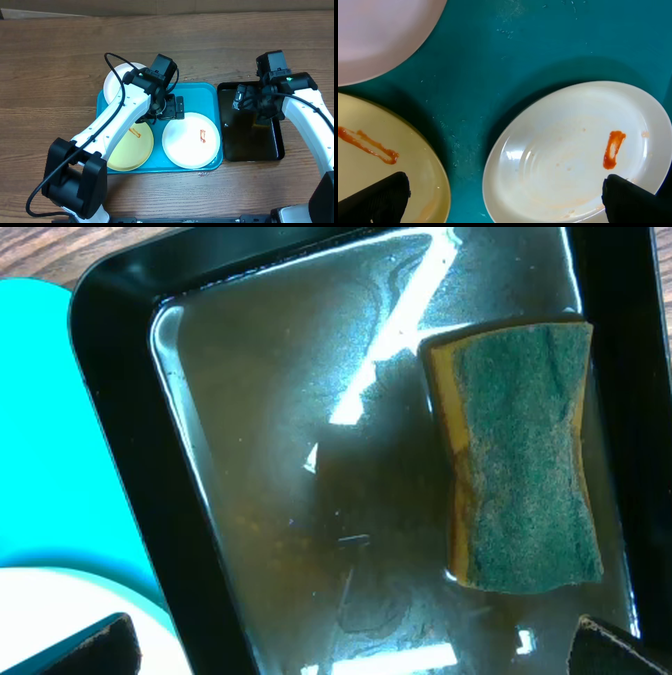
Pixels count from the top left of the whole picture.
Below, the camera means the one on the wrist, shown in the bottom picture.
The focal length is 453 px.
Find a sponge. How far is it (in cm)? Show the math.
Pixel: (522, 452)
Opposite edges: (503, 319), (532, 592)
Size in pixels = √((532 - 503)² + (592 - 319)²) = 275 px
Real size ≈ 10.4 cm
Distance from the camera = focal length × real size / size in pixels = 453 × 10.4 / 275 = 17.1 cm
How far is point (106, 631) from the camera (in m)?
0.084
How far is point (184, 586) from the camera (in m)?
0.182
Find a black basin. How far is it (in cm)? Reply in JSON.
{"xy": [635, 433], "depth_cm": 15.9}
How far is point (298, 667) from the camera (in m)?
0.215
